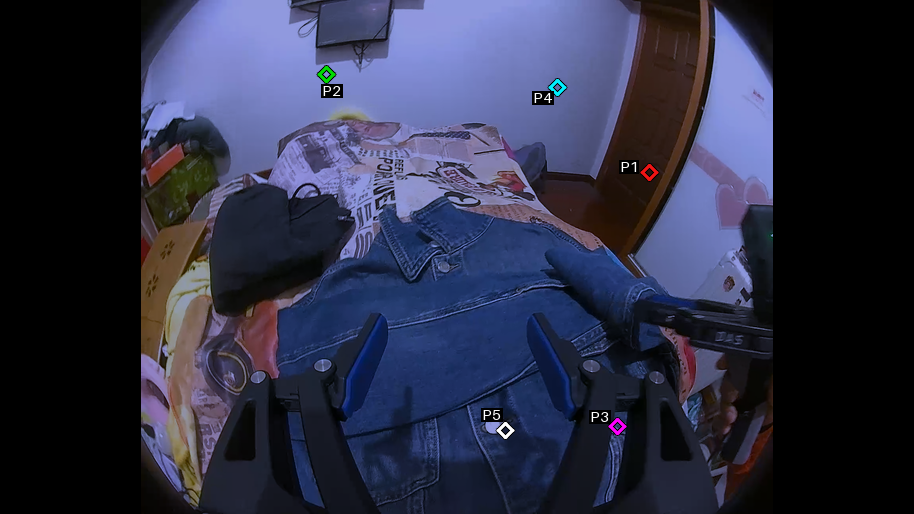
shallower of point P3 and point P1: point P3
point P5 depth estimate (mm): 162
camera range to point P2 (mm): 914
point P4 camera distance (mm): 1352
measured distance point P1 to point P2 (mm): 2310
